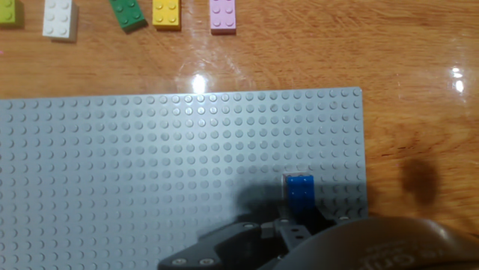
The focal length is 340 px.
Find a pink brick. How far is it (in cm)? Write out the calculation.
Pixel: (225, 27)
Opposite edges: (210, 17), (235, 17)
Size in pixels = 235 - 210 = 25 px
Physical size ≈ 1.6 cm
Distance = focal length * physical size / size in pixels = 340 * 1.6 / 25 = 21.8 cm
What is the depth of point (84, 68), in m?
0.22
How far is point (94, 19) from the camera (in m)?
0.22
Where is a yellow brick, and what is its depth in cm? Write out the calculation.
Pixel: (167, 22)
Opposite edges: (153, 15), (180, 15)
Size in pixels = 180 - 153 = 27 px
Physical size ≈ 1.7 cm
Distance = focal length * physical size / size in pixels = 340 * 1.7 / 27 = 21.4 cm
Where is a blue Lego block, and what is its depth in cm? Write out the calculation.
Pixel: (300, 183)
Opposite edges: (288, 195), (313, 193)
Size in pixels = sqrt((313 - 288)^2 + (195 - 193)^2) = 25 px
Physical size ≈ 1.5 cm
Distance = focal length * physical size / size in pixels = 340 * 1.5 / 25 = 20.4 cm
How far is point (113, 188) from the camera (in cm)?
21.6
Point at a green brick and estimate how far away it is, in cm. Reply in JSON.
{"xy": [129, 13], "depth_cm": 21.2}
